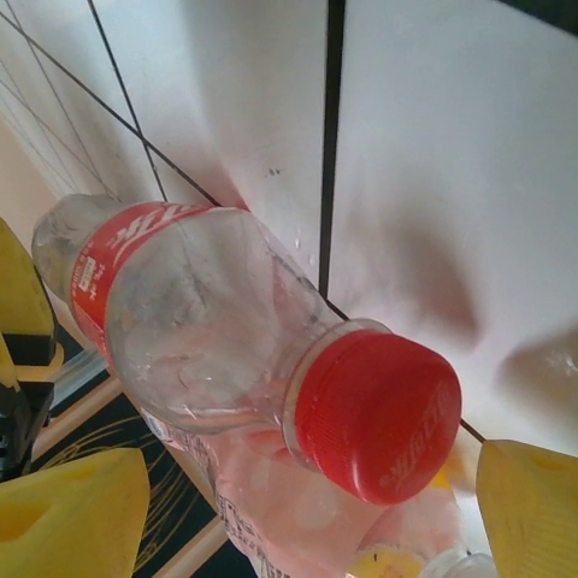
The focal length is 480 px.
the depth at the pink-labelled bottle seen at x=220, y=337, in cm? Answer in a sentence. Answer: Looking through the camera, the pink-labelled bottle seen at x=220, y=337 is about 12.1 centimeters away.
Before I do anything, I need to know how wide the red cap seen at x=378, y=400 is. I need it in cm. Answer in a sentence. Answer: The red cap seen at x=378, y=400 measures 3.2 centimeters across.
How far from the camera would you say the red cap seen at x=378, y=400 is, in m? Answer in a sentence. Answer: In camera coordinates, the red cap seen at x=378, y=400 has a depth of 0.083 meters.
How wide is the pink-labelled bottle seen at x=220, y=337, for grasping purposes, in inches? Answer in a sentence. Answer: The pink-labelled bottle seen at x=220, y=337 is approximately 2.2 inches in width.
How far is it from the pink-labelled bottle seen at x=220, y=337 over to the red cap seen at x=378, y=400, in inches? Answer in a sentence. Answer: The real-world distance between the pink-labelled bottle seen at x=220, y=337 and the red cap seen at x=378, y=400 is approximately 2.0 inches.
